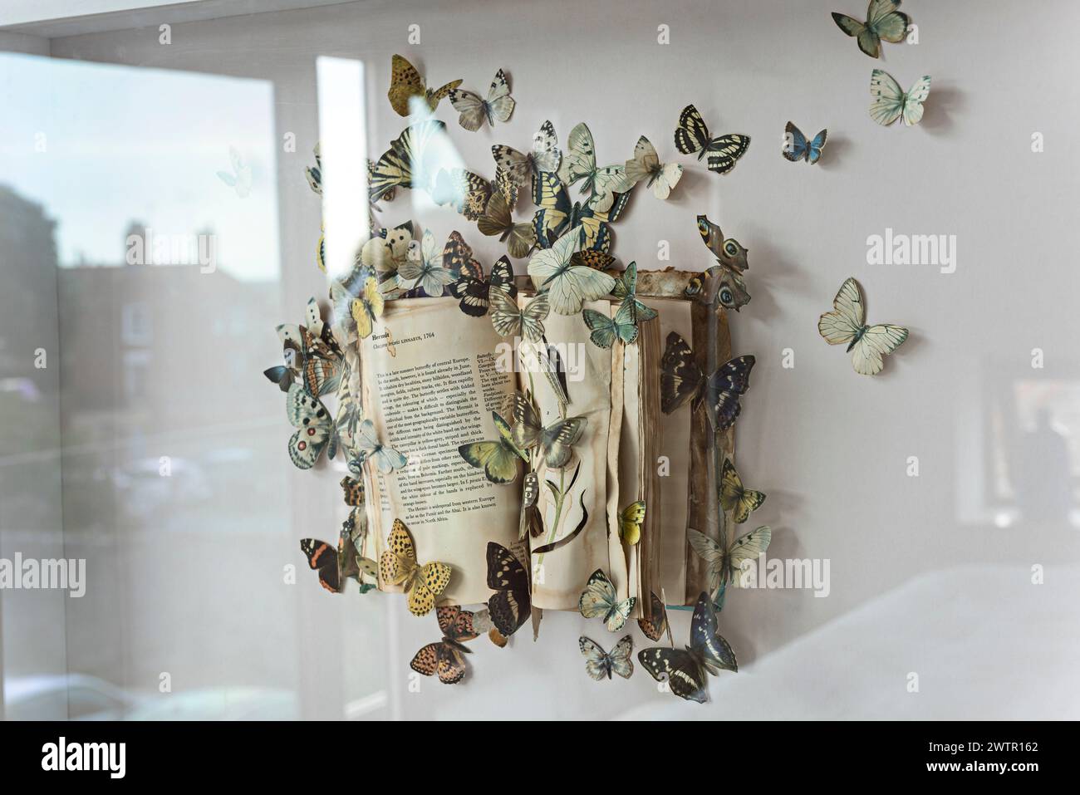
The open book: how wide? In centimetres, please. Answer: 23.2
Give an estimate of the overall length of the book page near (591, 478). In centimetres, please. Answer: 19.7
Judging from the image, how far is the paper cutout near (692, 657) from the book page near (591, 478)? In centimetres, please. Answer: 13.9
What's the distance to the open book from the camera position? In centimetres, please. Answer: 75.3
